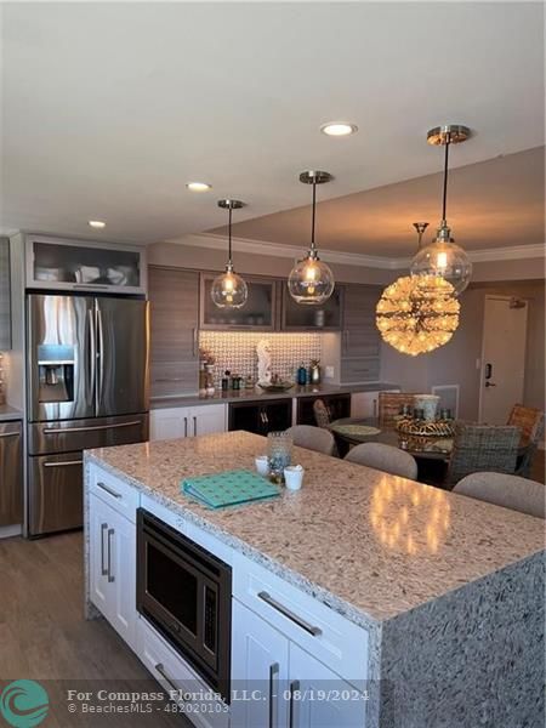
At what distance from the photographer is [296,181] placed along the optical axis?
2418mm

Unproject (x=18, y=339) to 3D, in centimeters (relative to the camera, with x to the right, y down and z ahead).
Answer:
(-192, -19, 388)

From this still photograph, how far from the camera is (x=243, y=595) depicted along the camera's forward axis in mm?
1645

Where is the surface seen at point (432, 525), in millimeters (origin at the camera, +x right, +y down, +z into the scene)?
(559, 567, 1796)

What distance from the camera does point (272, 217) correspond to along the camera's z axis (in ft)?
13.0

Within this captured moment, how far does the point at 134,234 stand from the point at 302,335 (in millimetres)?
2780

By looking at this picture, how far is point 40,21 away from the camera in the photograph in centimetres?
118

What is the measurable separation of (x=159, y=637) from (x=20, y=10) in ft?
7.22

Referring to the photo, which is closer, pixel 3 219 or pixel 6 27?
pixel 6 27

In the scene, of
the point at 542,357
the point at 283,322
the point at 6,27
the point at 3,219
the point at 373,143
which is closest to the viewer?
the point at 6,27

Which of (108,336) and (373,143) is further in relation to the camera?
(108,336)

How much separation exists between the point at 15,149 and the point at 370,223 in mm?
2834

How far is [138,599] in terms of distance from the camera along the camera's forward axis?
230 centimetres

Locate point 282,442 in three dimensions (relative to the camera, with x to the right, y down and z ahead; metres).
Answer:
(0.04, 0.36, 2.35)

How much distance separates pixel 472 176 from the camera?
2.88m

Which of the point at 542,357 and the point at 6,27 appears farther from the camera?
the point at 542,357

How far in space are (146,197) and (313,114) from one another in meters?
1.36

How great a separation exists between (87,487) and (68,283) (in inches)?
71.7

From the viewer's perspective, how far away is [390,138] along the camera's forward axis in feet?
6.12

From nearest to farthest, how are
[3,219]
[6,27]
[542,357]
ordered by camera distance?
1. [6,27]
2. [3,219]
3. [542,357]

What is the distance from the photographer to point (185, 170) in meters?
2.28

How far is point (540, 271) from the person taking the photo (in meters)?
5.02

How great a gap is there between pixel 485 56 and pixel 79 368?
134 inches
